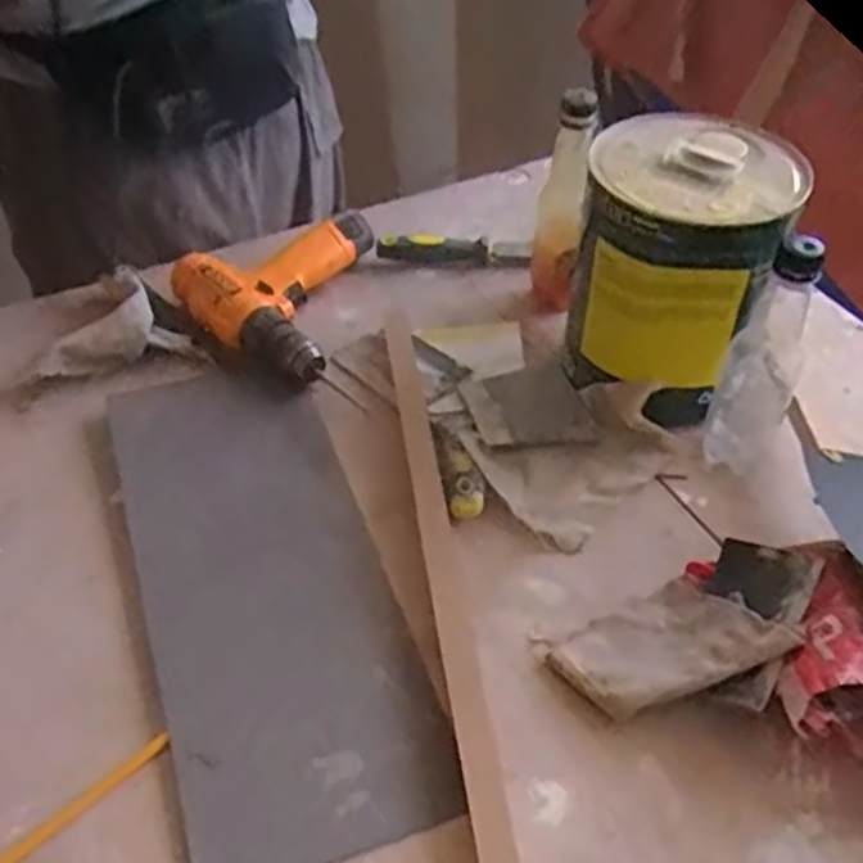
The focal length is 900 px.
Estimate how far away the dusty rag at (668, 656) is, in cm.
59.3
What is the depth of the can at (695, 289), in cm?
74.6
